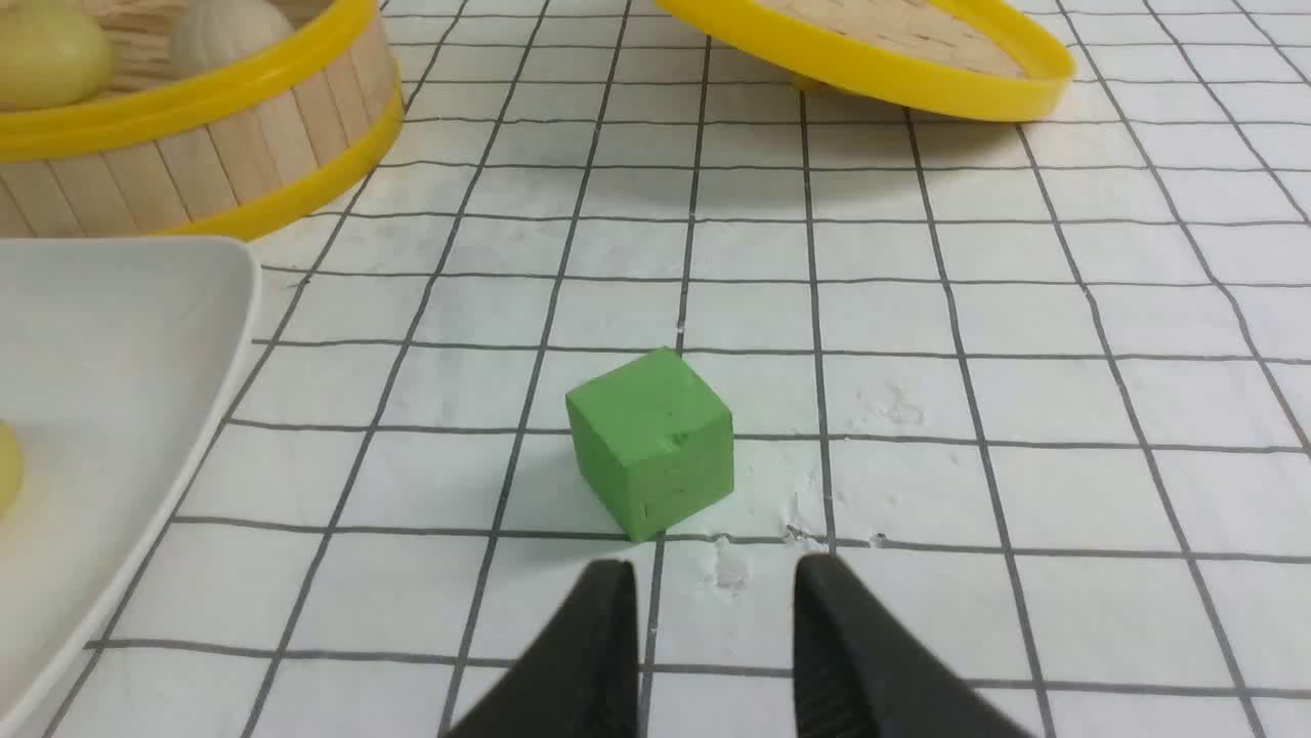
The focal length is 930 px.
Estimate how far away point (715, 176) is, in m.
0.38
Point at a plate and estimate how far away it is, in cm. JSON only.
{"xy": [125, 309], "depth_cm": 30.9}
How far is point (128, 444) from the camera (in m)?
0.28
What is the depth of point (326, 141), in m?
0.36
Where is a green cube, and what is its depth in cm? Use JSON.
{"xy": [648, 413], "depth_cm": 23.6}
